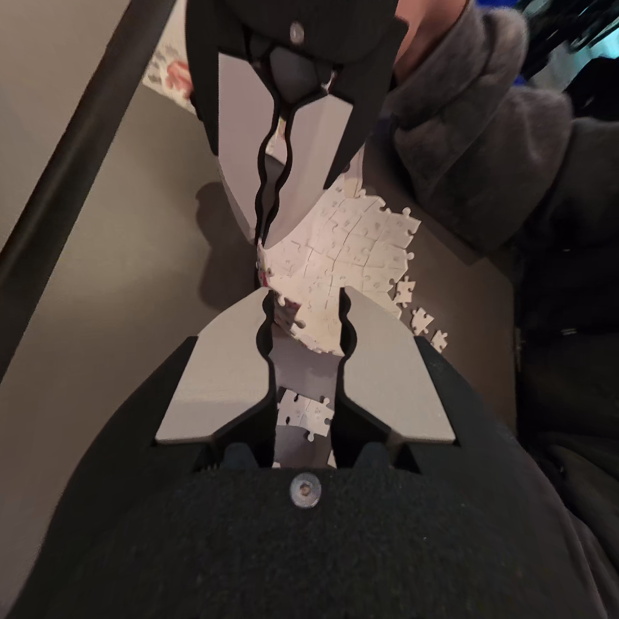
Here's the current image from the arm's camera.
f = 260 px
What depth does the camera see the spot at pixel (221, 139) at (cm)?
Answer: 13.2 centimeters
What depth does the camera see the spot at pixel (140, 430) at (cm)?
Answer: 6.3 centimeters
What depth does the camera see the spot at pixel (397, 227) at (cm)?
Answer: 21.6 centimeters
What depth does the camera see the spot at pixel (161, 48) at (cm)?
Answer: 20.6 centimeters
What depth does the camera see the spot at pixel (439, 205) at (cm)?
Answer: 34.0 centimeters
